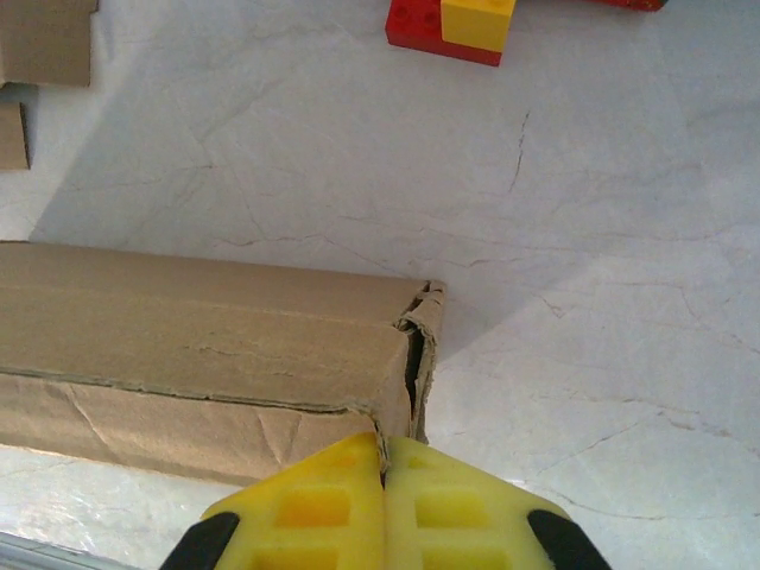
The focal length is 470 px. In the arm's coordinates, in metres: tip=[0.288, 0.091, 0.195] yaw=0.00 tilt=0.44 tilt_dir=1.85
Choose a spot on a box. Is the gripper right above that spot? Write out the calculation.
Box: at (45, 35)
Going straight down, the gripper lands at: (421, 335)
Offset right in the picture: about -0.231 m
Offset up in the picture: about 0.188 m
Picture right, in the arm's axes = (cos(yaw), sin(yaw)) = (cos(0.00), sin(0.00)) = (1.000, 0.000)
Picture up, in the arm's axes = (-sin(yaw), cos(yaw)) = (0.000, 1.000)
Move = offset right * picture right + offset up * picture up = -0.231 * (1.000, 0.000) + 0.188 * (0.000, 1.000) = (-0.231, 0.188) m
Target = tip + move = (0.288, 0.091) + (-0.231, 0.188) = (0.057, 0.279) m
Length of the move = sqrt((-0.231)^2 + 0.188^2) = 0.298 m
Lined up (within 0.02 m)? 0.298 >= 0.02, so no
